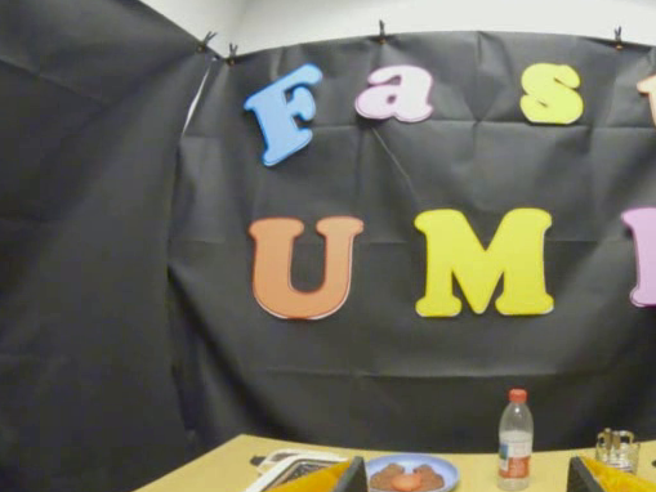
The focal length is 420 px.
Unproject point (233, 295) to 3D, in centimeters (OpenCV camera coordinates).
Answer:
(-27.8, 15.2, 116.9)

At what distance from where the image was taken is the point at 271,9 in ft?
5.006

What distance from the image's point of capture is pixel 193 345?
1.170 meters

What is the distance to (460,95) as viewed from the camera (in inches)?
44.17

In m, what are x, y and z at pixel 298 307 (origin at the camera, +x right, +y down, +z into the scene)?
(-0.085, 0.184, 1.121)

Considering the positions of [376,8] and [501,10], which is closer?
[501,10]

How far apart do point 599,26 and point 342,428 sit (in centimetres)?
171.5

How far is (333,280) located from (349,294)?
63 millimetres

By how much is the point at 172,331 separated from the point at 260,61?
1.051 m

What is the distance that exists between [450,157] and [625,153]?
514 millimetres

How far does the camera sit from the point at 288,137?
4.057 feet

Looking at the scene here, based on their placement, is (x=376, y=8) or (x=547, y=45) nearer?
(x=547, y=45)

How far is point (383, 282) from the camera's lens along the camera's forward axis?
1.075 m

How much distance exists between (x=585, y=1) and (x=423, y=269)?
1.324 m

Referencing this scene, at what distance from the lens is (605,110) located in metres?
0.984

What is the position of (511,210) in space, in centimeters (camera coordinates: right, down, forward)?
(47.3, -11.3, 101.3)

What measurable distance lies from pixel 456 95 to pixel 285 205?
0.616m

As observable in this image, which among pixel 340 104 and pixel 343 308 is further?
pixel 340 104

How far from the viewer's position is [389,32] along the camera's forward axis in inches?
49.64

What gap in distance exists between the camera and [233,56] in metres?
1.381

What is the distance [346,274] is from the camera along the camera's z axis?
110.8 centimetres
